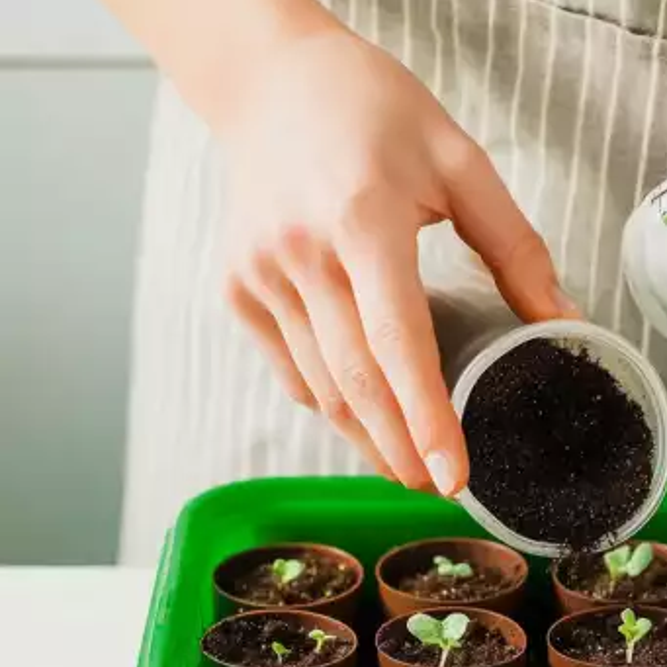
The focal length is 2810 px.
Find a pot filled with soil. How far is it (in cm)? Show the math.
Location: (564, 439)
Endpoints: (544, 323), (583, 552)
Apparent size = sqrt((583 - 544)^2 + (552 - 323)^2) = 232 px
Actual size ≈ 8.2 cm
Depth = focal length * actual size / apparent size = 2810 * 8.2 / 232 = 99.3 cm
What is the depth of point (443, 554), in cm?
106.2
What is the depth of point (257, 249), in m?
0.96
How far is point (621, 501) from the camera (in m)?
0.99
